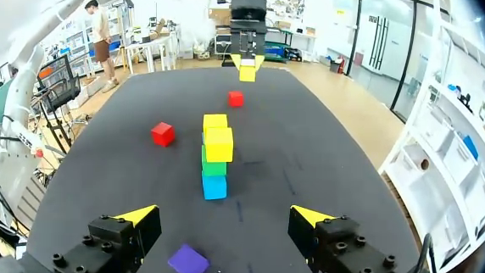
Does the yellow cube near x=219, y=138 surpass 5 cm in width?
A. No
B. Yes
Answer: A
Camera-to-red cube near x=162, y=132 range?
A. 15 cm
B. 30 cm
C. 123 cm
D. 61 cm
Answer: B
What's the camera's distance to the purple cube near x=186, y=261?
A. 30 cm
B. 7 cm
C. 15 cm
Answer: C
